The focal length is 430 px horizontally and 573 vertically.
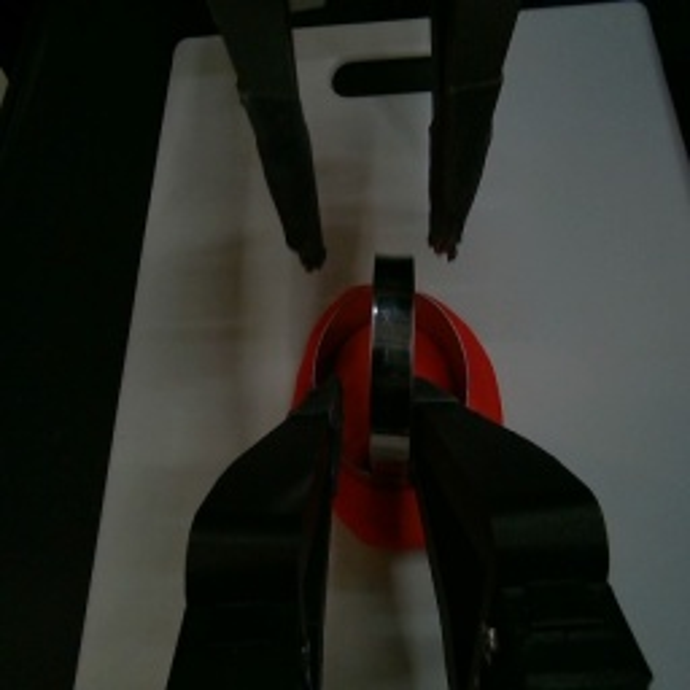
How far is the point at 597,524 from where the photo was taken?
7.2cm

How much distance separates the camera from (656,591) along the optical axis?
162 mm

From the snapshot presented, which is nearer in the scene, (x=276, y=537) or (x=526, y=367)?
(x=276, y=537)

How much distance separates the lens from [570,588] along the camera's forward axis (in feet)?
0.232

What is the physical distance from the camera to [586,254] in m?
0.210

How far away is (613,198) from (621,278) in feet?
0.122

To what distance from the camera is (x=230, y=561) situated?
70 millimetres

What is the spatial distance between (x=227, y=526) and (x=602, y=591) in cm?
6.4

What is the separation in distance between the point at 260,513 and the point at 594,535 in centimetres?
5.8

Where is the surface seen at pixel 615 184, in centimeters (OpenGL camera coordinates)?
(14.2, 6.3, -22.2)

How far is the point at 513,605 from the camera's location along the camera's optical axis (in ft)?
0.228

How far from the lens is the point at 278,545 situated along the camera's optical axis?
0.233 feet

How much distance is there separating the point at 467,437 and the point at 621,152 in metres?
0.204

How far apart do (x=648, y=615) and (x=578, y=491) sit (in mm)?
126

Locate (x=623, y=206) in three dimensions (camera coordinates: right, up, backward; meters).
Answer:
(0.144, 0.053, -0.218)

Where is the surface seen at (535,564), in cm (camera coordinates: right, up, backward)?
(3.2, -2.8, -7.1)

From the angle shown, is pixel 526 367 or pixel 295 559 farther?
pixel 526 367

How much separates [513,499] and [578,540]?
1.1 cm

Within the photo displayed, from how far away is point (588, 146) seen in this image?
231 mm

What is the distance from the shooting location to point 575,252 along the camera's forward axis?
0.692ft
